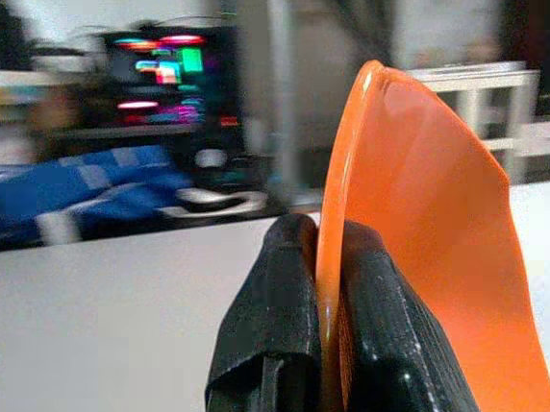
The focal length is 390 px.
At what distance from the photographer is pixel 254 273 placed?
0.235ft

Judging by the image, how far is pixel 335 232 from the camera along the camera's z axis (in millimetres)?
73

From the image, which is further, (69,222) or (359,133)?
(69,222)

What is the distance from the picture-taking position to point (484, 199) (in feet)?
0.59

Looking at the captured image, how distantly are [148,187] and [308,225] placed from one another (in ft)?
2.47

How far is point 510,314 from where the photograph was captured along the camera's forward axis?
186mm

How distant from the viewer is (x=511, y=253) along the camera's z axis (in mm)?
186

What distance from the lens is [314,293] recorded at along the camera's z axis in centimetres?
6.7

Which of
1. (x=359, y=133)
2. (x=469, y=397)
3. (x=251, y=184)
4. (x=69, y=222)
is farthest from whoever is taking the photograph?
(x=251, y=184)

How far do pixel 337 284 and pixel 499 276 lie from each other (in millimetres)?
155

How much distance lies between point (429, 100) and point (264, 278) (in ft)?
0.33

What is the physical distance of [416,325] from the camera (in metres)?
0.06

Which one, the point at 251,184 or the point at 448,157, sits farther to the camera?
the point at 251,184

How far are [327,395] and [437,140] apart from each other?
118 millimetres

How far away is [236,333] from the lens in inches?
2.47

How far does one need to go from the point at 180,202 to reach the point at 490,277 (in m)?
0.71

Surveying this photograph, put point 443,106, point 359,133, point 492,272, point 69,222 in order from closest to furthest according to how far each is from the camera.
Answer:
point 359,133 < point 443,106 < point 492,272 < point 69,222

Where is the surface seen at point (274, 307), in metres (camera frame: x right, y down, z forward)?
(0.000, 0.016, 0.062)

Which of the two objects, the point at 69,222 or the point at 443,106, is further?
the point at 69,222

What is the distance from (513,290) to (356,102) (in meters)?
0.15

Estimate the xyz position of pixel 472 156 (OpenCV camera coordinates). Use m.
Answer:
(0.086, -0.022, 0.166)

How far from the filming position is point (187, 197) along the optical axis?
84.5cm

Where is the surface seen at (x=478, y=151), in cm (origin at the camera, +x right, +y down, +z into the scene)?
(8.9, -2.4, 16.5)
